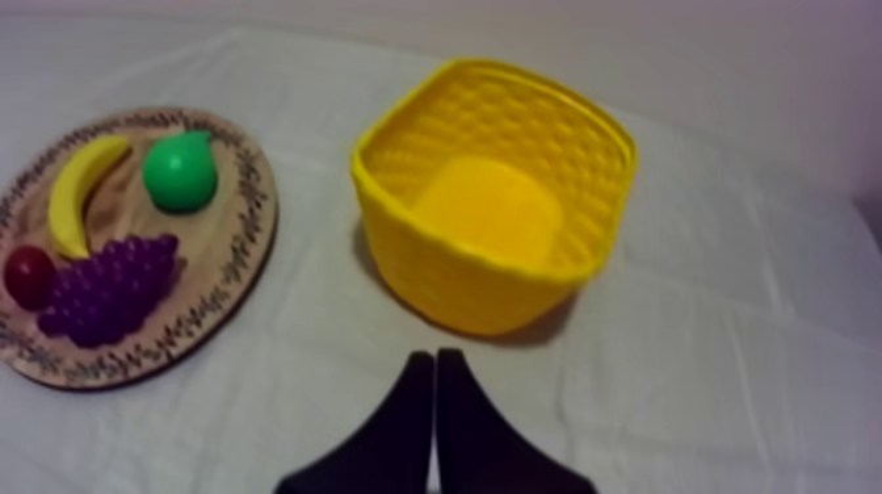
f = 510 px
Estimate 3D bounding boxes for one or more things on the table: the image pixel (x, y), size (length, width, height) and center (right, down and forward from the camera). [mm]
yellow plastic basket: [492, 192]; [220, 185, 107]; [44, -43, 401] mm

